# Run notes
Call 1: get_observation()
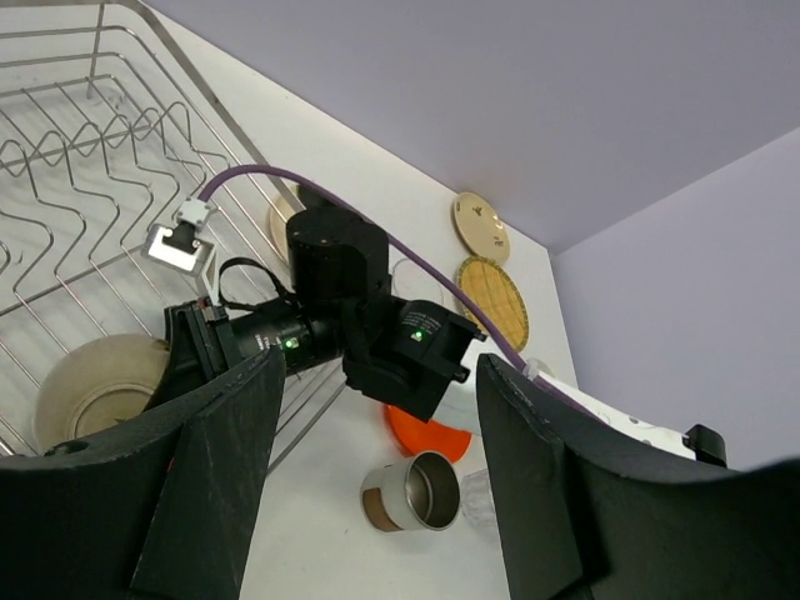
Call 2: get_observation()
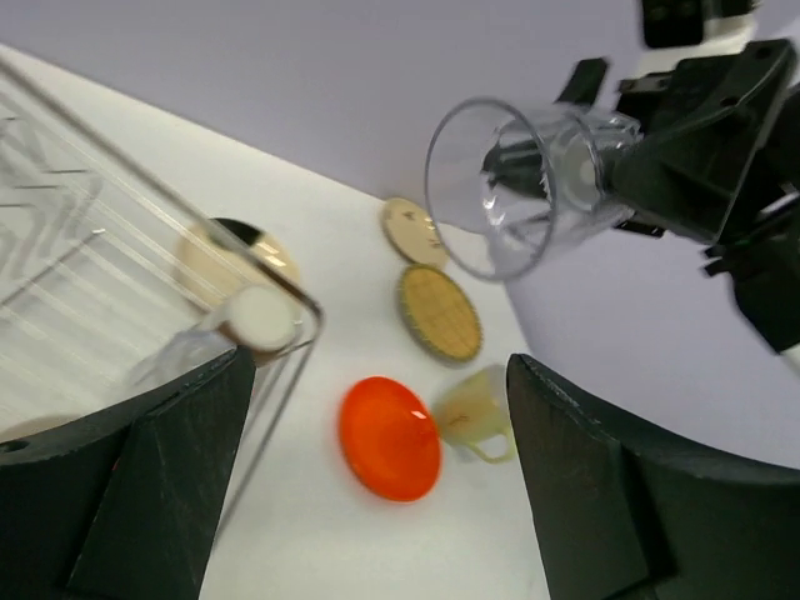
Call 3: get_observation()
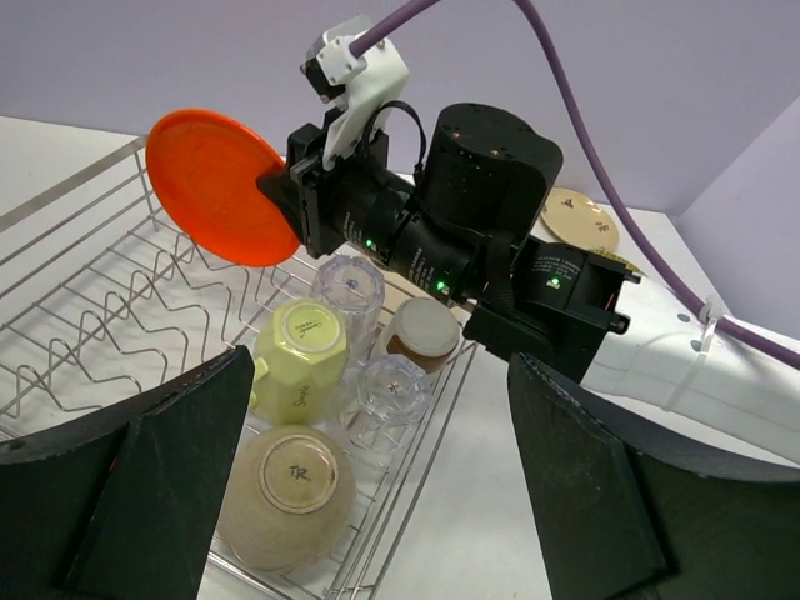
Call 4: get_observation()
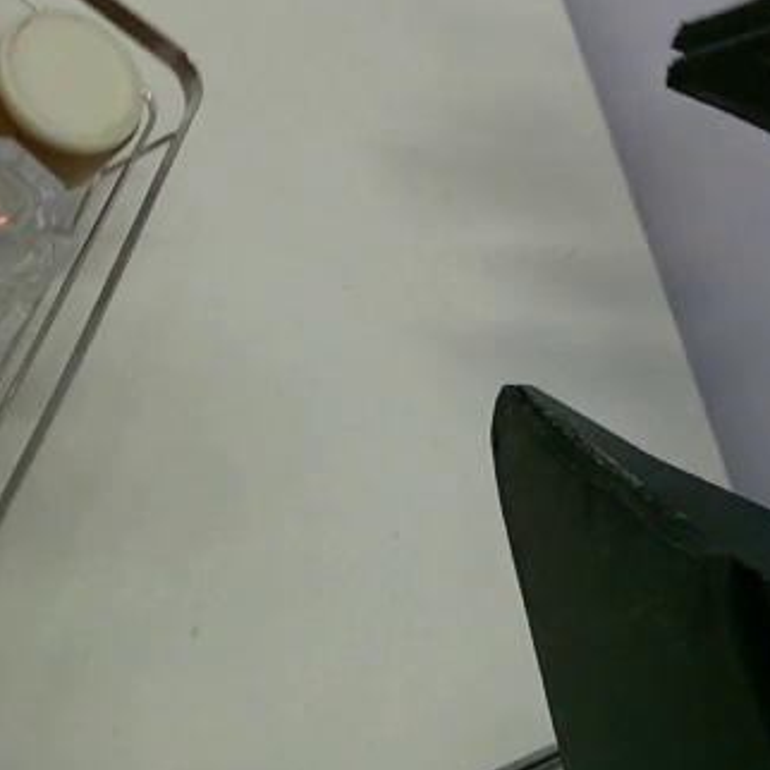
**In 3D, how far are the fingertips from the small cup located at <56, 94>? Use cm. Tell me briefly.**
Approximately 25.5 cm.

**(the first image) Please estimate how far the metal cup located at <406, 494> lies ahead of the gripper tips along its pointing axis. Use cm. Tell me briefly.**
Something like 7.5 cm.

